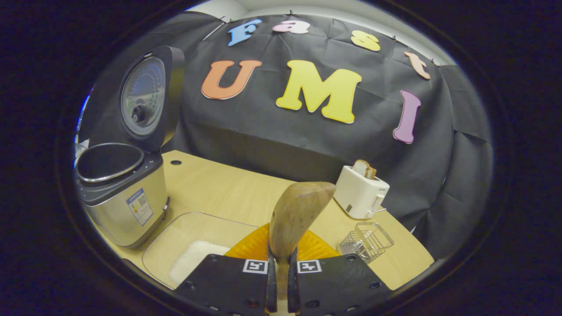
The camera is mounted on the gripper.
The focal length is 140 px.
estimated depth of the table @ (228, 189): 17.9 inches.
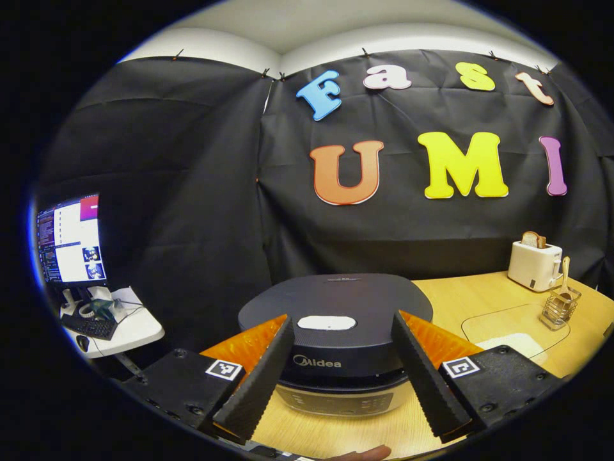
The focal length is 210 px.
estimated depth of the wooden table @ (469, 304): 15.2 inches.
